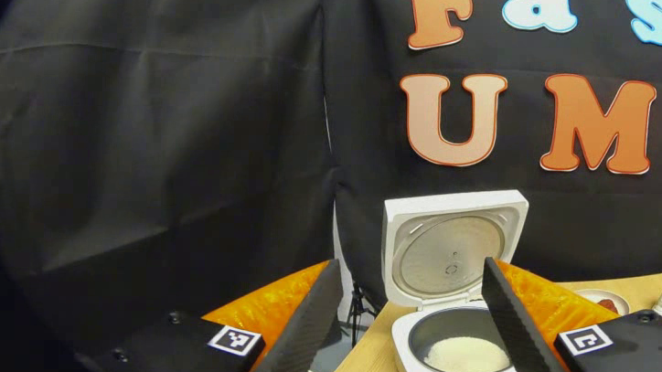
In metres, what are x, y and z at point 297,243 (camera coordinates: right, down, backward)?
(-0.113, 0.209, -0.923)

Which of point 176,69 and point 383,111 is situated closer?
point 176,69

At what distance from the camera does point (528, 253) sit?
2.431 feet

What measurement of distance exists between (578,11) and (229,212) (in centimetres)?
116.5

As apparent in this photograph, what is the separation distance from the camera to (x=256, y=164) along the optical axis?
0.768 metres

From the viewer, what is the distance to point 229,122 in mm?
679

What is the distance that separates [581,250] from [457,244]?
2.076ft

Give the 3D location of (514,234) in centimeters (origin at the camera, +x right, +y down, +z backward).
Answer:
(28.5, 10.0, -39.7)

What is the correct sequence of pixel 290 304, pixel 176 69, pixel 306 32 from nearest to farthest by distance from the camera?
1. pixel 290 304
2. pixel 176 69
3. pixel 306 32

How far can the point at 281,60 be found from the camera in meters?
0.785

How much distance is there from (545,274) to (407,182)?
0.595 m

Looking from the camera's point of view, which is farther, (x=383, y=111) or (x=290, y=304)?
(x=383, y=111)

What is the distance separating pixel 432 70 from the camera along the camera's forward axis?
2.509 feet

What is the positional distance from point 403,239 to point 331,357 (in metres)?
1.206

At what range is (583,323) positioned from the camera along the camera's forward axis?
0.063m

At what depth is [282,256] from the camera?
0.870 metres

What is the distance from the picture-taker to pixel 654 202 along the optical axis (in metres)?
0.472

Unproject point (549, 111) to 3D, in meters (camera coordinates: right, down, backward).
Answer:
(0.588, -0.221, -0.605)

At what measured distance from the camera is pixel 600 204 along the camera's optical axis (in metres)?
0.584

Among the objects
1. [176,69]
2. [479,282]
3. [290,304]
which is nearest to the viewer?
[290,304]

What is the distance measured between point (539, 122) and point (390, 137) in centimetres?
47.3

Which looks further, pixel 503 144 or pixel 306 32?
pixel 306 32

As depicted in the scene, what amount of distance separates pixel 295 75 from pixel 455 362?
931 millimetres
